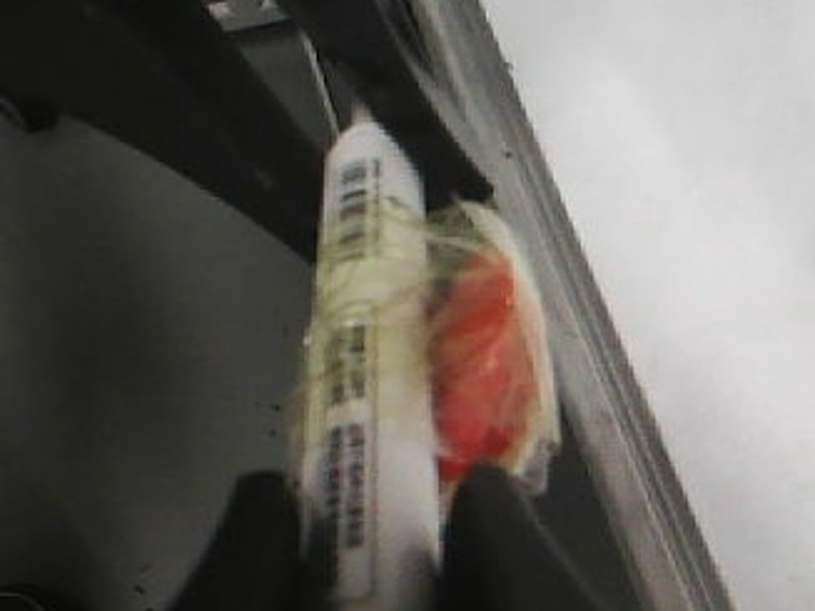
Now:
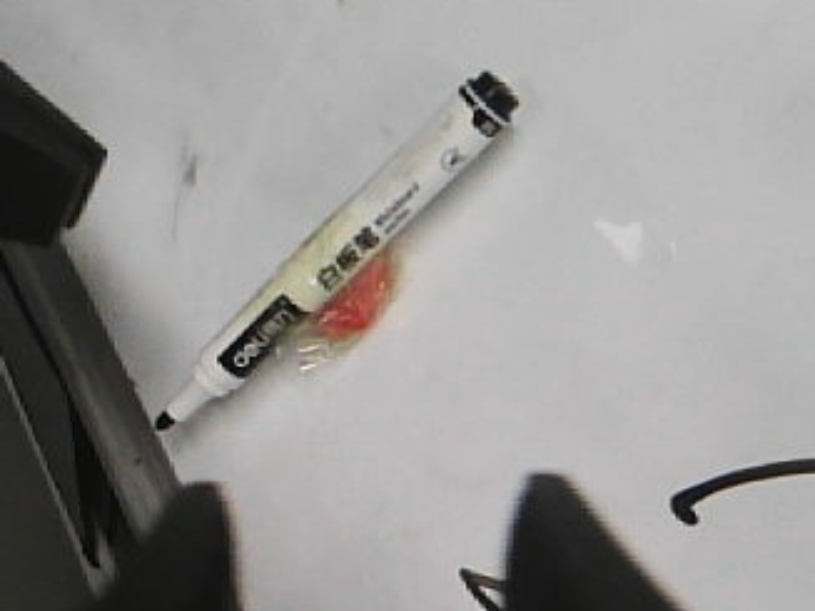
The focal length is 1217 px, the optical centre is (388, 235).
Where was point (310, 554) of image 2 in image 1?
[714, 293]
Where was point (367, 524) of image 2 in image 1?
[797, 272]
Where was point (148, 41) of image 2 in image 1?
out of view
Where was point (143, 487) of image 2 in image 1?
[513, 185]
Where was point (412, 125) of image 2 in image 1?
out of view
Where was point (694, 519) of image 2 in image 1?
out of view
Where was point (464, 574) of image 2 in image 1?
out of view
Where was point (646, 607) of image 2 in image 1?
on the gripper
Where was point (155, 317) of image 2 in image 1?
out of view
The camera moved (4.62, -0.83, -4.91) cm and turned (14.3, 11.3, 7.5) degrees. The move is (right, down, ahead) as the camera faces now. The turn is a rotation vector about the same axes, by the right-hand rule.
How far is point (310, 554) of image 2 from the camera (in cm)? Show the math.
Same point in image 1: (714, 293)
Lens distortion: small
Corrected for the turn = (714, 293) rotated by (-14.3, -11.3, -7.5) degrees = (499, 572)
Disparity in x = 499 - 310 = 189 px
Pixels from centre = 499 - 388 = 111 px
Depth = (focal length * move right - pixels from centre * move ahead) / disparity = (1217 * 4.62 - 111 * (-4.91)) / 189 = (5622.54 - (-545.01)) / 189 = 6167.55 / 189 = 32.6 cm
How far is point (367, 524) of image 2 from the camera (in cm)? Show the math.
Same point in image 1: (797, 272)
Lens distortion: small
Corrected for the turn = (797, 272) rotated by (-14.3, -11.3, -7.5) degrees = (573, 537)
Disparity in x = 573 - 367 = 206 px
Pixels from centre = 573 - 388 = 185 px
Depth = (focal length * move right - pixels from centre * move ahead) / disparity = (1217 * 4.62 - 185 * (-4.91)) / 206 = (5622.54 - (-908.35)) / 206 = 6530.89 / 206 = 31.7 cm
